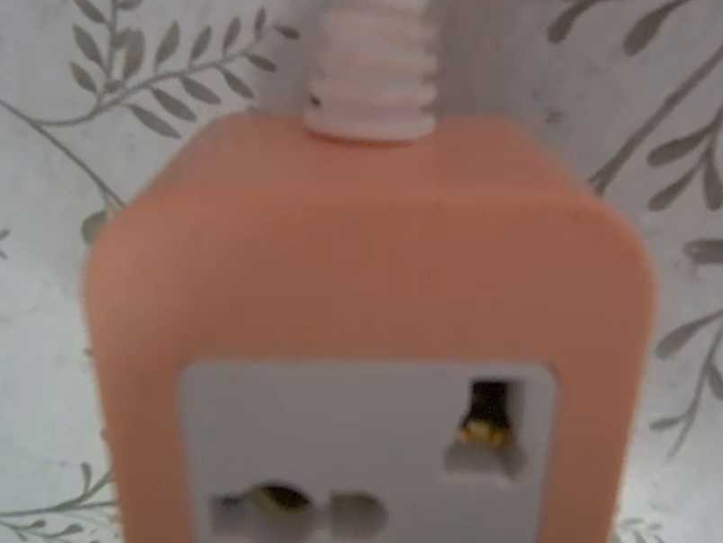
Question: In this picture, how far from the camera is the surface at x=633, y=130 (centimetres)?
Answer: The depth is 8.5 cm.

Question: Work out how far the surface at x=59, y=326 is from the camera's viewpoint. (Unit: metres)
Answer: Maybe 0.119 m.

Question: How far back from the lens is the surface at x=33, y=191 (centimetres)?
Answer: Approximately 10.9 cm.

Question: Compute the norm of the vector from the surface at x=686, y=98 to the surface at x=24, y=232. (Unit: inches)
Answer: My estimate is 4.4 in.

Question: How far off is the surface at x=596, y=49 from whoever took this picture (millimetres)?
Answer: It's about 82 mm away.

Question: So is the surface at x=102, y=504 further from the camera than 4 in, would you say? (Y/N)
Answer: Y

